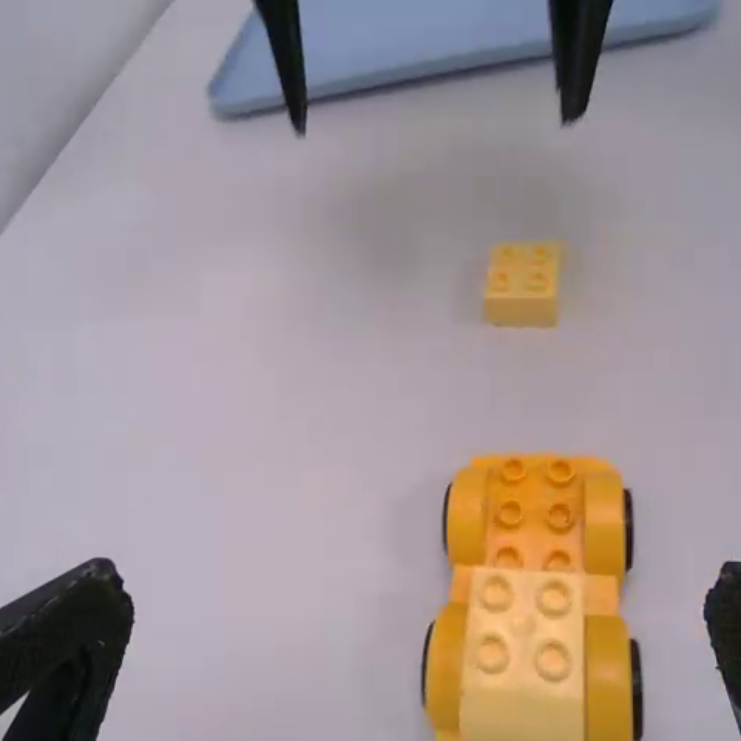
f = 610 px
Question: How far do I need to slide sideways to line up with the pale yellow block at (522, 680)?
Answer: 2.8 cm to the right, more or less.

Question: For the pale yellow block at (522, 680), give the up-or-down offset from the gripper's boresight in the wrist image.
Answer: A correction of 6.6 cm down.

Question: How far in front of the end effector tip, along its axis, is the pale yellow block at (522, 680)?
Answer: The pale yellow block at (522, 680): 3.5 cm.

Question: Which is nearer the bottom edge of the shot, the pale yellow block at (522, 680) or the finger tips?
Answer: The pale yellow block at (522, 680) is nearer the bottom of the shot than the finger tips.

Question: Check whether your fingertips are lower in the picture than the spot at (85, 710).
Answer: No.

